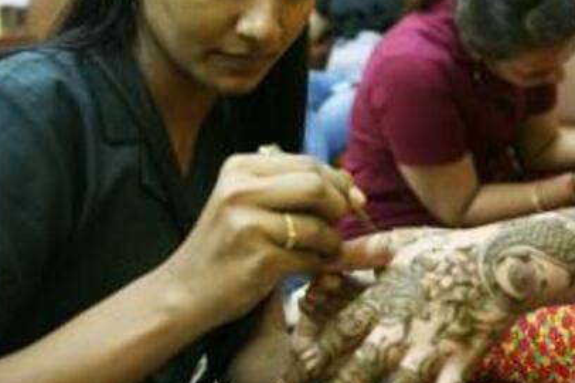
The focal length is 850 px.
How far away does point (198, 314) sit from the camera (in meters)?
0.65

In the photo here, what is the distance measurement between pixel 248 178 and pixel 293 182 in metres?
0.03

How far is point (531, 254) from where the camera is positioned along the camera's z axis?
67 cm

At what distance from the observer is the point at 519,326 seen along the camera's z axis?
1.05 m

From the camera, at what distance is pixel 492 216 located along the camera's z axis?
5.31 feet

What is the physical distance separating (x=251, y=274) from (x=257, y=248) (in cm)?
2

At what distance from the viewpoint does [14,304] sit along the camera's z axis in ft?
2.31

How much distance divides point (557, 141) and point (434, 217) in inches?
18.5

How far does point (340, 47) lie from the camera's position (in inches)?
111

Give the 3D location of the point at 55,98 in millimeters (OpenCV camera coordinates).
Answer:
(-201, -82, 766)

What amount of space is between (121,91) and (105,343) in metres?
0.28

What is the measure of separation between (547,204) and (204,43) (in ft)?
3.23

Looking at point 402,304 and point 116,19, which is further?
point 116,19

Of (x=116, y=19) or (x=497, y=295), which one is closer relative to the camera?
(x=497, y=295)

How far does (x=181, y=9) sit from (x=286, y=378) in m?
0.37

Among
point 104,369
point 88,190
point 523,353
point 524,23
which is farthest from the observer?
point 524,23

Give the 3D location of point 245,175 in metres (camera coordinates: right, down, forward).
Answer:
(-0.03, -0.01, 0.65)

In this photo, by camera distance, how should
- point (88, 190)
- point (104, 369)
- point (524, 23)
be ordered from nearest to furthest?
point (104, 369) → point (88, 190) → point (524, 23)

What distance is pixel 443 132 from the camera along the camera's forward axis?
1.54 meters

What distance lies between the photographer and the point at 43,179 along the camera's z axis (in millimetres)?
727

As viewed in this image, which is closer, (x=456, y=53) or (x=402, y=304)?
(x=402, y=304)

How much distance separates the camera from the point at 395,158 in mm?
1619

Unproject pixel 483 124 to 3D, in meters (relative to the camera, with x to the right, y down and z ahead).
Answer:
(0.39, -0.14, 1.68)
